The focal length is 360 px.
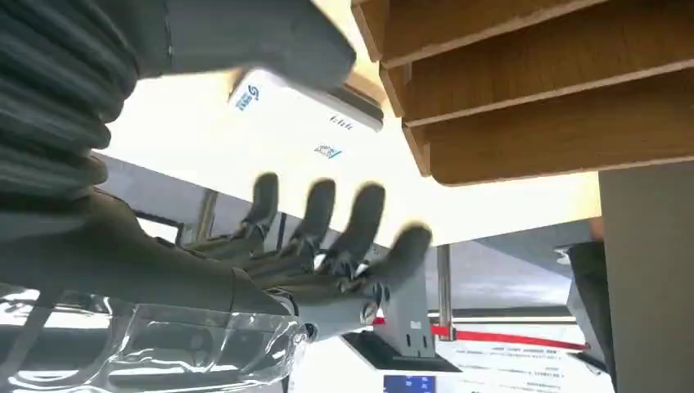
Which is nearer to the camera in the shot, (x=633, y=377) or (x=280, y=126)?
(x=633, y=377)

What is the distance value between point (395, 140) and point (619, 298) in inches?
9.35

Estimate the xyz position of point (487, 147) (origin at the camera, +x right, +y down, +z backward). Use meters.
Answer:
(0.064, -0.023, -0.161)

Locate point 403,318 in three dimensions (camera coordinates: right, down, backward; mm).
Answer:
(235, 497, -1477)

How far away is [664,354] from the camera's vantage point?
8.55 inches

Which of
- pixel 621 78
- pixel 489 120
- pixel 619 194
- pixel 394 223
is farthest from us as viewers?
pixel 394 223

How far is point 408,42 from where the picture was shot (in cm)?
12.7

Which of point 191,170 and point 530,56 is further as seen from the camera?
point 191,170

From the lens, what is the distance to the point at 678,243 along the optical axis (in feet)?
0.80

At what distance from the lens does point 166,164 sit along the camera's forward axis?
0.46 meters

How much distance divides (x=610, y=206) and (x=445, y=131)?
0.701ft

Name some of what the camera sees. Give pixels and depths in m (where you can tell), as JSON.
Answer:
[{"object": "organizer", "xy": [533, 106]}, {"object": "white sensor", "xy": [304, 114], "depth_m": 0.298}]

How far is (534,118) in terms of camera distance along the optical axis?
0.522ft

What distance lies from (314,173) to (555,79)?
36.1 cm

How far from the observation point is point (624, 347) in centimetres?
23.3

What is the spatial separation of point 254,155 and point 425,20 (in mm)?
332

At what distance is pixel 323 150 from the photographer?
13.76 inches

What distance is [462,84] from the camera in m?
0.14
